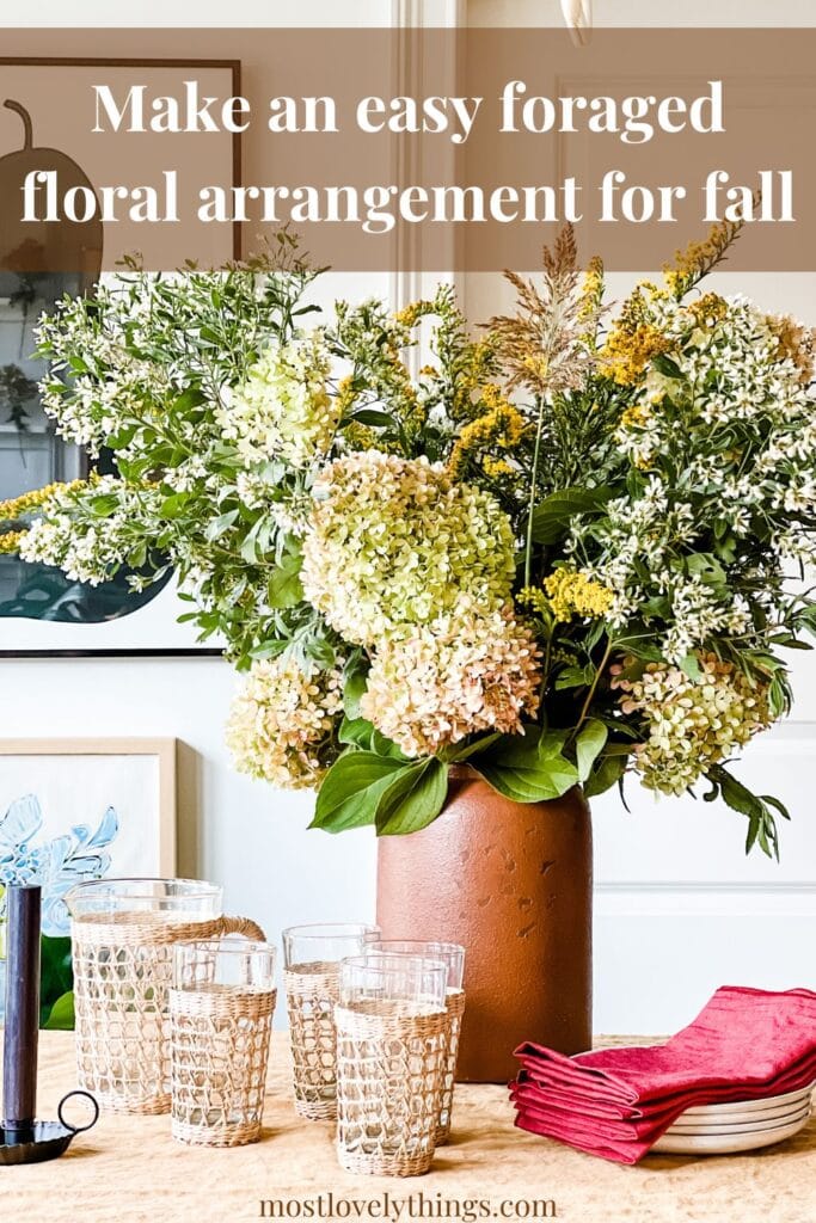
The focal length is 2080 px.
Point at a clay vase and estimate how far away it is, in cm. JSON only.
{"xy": [502, 916], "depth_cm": 165.1}
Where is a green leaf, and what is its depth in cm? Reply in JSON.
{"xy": [527, 767], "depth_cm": 165.4}
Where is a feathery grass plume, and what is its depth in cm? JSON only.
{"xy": [547, 325], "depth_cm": 162.1}
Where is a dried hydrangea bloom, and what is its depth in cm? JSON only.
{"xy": [402, 546], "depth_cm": 156.1}
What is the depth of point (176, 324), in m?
1.686
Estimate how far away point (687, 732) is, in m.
1.644
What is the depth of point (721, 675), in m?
1.649
